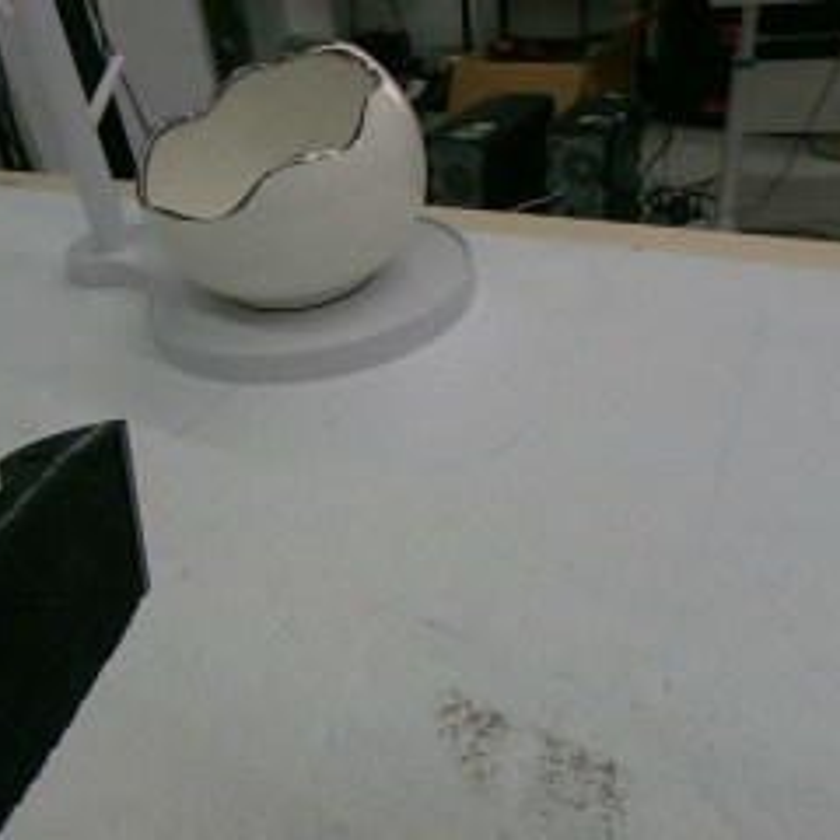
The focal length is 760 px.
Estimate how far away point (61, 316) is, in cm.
41.5
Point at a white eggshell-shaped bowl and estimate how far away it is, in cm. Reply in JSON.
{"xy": [281, 173], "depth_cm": 29.6}
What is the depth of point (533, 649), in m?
0.209
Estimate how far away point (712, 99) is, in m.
2.716
